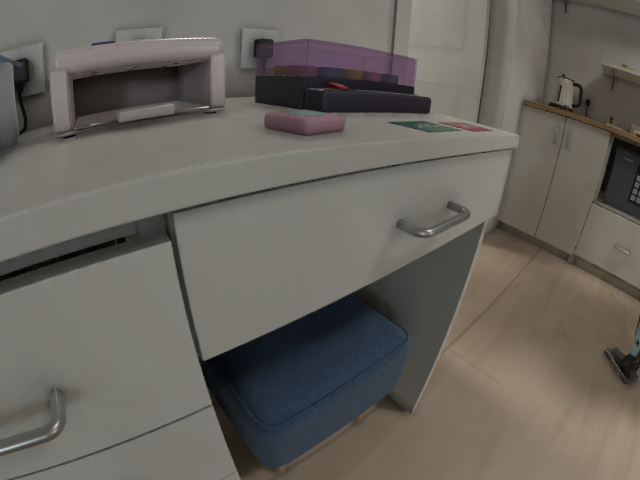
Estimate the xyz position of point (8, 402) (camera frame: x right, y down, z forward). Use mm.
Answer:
(-201, 105, 124)

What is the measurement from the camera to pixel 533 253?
1.692m

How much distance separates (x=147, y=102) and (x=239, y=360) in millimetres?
449

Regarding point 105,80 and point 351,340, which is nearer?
point 105,80

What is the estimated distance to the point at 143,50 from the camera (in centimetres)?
26.5

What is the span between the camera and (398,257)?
34.2cm

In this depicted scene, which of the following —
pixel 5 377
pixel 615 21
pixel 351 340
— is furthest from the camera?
pixel 615 21

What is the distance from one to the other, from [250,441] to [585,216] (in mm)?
1955

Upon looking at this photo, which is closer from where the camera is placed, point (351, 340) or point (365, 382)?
point (365, 382)

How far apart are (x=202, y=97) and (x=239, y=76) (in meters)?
0.266

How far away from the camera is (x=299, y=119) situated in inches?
9.13

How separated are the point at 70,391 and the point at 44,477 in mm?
121

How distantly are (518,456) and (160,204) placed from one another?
1.015 meters

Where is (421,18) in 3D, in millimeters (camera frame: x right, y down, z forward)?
(583, -1273, 1526)

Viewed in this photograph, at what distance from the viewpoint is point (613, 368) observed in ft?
2.874

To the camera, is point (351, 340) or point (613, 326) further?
point (613, 326)

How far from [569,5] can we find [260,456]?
2848 millimetres

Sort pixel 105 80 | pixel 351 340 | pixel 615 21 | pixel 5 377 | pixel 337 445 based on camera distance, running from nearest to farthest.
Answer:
pixel 5 377 < pixel 105 80 < pixel 351 340 < pixel 337 445 < pixel 615 21

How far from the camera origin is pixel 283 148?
0.649 ft

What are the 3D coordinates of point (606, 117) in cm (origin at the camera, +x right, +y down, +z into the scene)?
(190.7, -81.6, 148.5)

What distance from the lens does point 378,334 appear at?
620 mm

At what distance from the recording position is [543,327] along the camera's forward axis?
3.689ft

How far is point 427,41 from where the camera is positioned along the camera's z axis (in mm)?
1557
